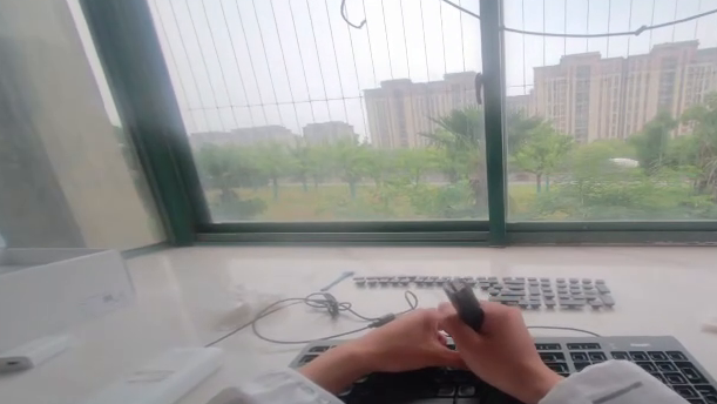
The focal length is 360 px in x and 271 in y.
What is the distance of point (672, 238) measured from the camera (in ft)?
2.290

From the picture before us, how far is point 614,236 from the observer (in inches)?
29.79

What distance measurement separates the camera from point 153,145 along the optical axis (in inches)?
49.53

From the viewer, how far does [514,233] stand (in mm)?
840

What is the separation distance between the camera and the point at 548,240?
2.682 feet

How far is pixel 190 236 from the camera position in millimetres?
1351

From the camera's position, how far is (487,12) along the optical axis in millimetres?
780

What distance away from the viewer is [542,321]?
16.99 inches

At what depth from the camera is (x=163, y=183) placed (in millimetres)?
1297

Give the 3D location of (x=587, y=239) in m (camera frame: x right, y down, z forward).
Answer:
(0.554, 0.116, 0.780)
